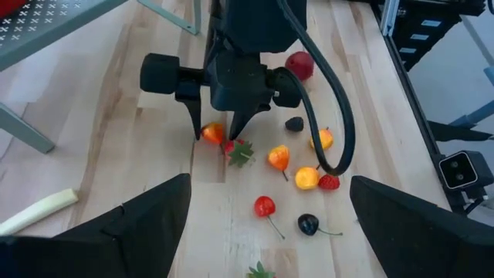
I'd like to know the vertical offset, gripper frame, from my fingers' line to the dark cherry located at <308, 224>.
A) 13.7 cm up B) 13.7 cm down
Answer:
B
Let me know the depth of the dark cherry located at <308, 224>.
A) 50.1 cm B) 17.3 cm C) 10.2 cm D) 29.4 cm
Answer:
D
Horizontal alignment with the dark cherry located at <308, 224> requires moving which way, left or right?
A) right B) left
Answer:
A
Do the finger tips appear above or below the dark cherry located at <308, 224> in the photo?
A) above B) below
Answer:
A
